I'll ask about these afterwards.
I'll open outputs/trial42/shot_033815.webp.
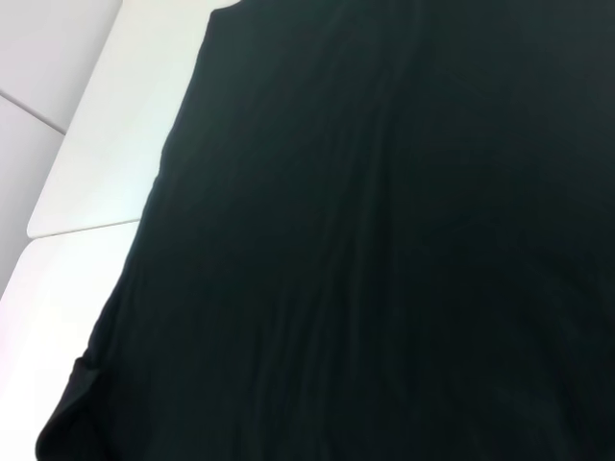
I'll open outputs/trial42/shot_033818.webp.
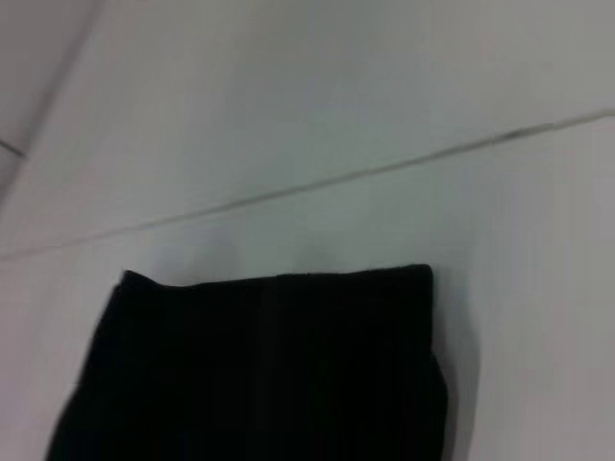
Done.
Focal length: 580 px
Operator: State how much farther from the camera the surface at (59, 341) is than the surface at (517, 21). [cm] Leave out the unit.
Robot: 14.5
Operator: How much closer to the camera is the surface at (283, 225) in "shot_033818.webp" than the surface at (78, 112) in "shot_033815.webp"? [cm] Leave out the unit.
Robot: 42.3
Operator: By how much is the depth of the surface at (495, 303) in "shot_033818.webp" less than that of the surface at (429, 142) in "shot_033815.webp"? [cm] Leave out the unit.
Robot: 11.6
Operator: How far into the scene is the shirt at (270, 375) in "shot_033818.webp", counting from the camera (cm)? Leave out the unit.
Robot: 34.7
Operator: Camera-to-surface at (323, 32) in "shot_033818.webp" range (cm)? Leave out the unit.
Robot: 51.6
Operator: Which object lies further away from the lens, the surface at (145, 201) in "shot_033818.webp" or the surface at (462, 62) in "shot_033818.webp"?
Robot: surface at (145, 201) in "shot_033818.webp"
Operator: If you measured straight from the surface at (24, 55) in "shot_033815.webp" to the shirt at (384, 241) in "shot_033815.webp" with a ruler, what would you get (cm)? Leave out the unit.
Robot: 67.0
